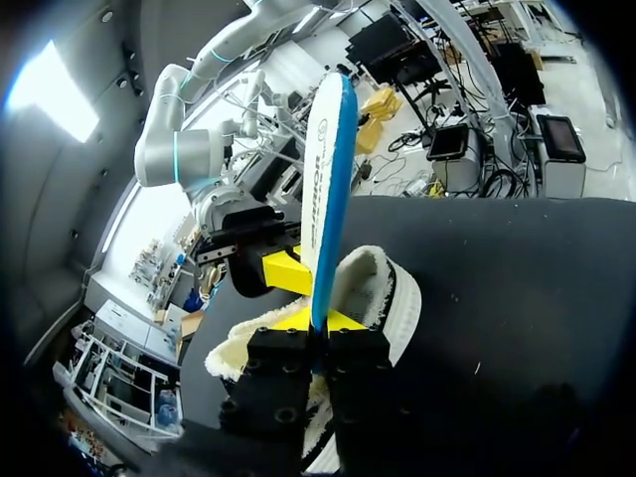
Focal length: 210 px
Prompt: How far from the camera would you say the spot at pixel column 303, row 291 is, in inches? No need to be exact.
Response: 6 in.

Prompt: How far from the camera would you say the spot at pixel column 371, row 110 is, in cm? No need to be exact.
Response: 222 cm.

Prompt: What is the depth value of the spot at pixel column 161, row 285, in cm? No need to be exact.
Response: 351 cm.

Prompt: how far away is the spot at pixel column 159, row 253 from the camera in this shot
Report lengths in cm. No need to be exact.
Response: 366 cm.

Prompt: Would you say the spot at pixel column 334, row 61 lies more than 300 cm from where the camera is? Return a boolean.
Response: True

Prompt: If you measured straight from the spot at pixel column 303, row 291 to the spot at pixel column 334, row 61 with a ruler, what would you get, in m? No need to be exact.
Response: 6.79 m.

